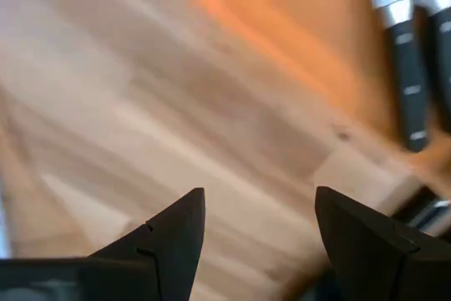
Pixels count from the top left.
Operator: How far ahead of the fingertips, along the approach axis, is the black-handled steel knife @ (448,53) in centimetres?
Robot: 9 centimeters
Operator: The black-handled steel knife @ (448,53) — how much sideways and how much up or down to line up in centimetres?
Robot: 13 centimeters right, 5 centimeters up
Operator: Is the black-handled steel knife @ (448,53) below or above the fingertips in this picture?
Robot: above
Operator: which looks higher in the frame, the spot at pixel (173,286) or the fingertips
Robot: the fingertips
